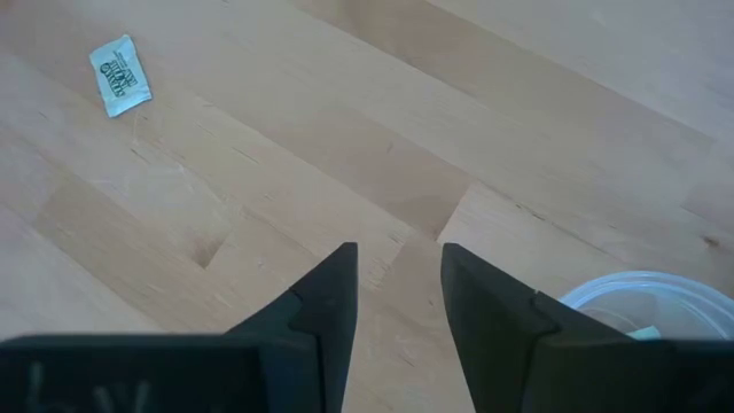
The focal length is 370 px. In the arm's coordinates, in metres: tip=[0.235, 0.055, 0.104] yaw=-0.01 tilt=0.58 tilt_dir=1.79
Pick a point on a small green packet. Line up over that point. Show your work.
Small green packet: at (116, 63)
Spot straight below the gripper: (414, 277)
Offset right in the picture ≈ -0.220 m
Offset up in the picture ≈ 0.158 m
Picture right, in the arm's axes = (cos(yaw), sin(yaw)) = (cos(-0.01), sin(-0.01)) = (1.000, -0.010)
Picture up, in the arm's axes = (-sin(yaw), cos(yaw)) = (0.010, 1.000)
Move = offset right × picture right + offset up × picture up = -0.220 × (1.000, -0.010) + 0.158 × (0.010, 1.000) = (-0.218, 0.160) m
New position = tip + move = (0.235, 0.055) + (-0.218, 0.160) = (0.017, 0.215) m
Length of the move = √((-0.218)² + 0.160²) = 0.270 m
Lined up to begin with (within 0.02 m)? 0.270 ≥ 0.02, so no
